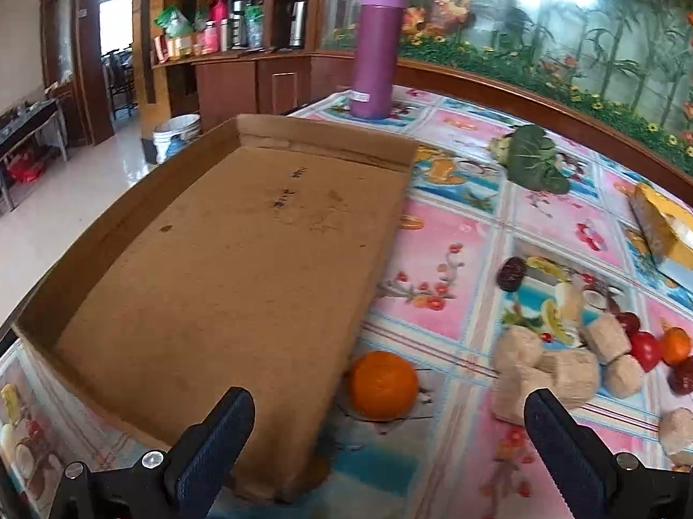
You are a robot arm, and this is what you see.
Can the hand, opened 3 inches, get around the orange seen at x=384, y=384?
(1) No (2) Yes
2
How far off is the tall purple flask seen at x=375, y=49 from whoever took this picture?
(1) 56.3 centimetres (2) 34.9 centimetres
2
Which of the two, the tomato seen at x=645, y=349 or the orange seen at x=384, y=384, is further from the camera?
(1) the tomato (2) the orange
1
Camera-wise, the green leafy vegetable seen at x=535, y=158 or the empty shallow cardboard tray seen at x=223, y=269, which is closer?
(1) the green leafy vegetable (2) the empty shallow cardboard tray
2
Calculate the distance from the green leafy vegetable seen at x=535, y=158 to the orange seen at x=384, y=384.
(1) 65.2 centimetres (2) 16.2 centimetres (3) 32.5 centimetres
3
